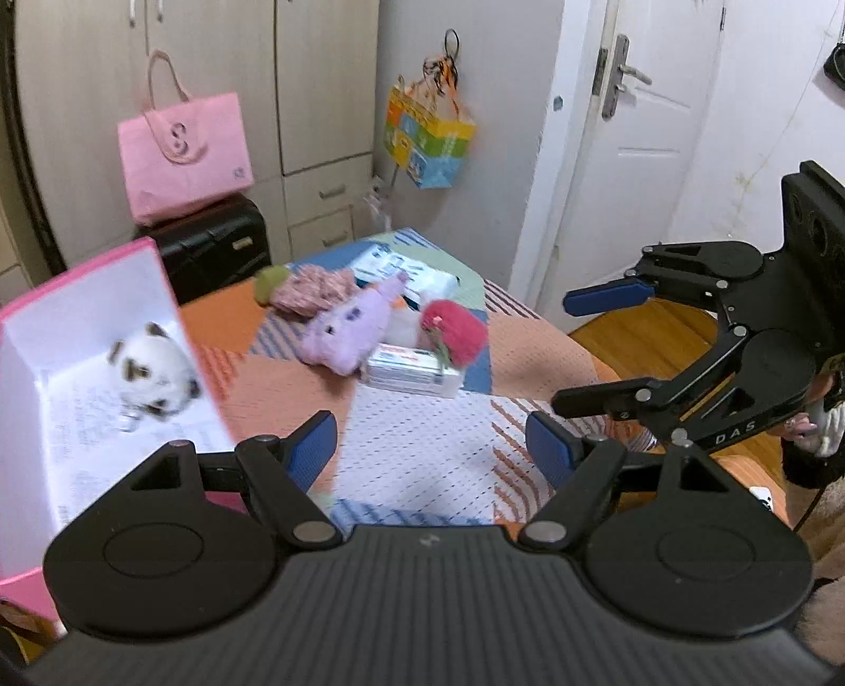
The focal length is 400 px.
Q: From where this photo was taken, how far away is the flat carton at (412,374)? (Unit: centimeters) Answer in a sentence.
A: The estimated depth of the flat carton at (412,374) from the camera is 32.9 centimeters.
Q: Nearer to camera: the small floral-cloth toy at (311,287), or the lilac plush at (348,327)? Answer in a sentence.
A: Of the small floral-cloth toy at (311,287) and the lilac plush at (348,327), the camera is closer to the lilac plush.
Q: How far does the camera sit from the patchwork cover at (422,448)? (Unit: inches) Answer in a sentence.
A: In this image, the depth of the patchwork cover at (422,448) is roughly 12.3 inches.
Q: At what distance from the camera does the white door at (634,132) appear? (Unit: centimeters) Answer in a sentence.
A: The camera is separated from the white door at (634,132) by 89.4 centimeters.
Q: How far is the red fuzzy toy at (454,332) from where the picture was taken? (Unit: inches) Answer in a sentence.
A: Measured from the camera, the red fuzzy toy at (454,332) is 12.2 inches away.
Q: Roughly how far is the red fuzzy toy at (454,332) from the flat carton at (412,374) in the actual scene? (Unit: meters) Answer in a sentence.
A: A straight line from the red fuzzy toy at (454,332) to the flat carton at (412,374) would be 0.053 meters long.
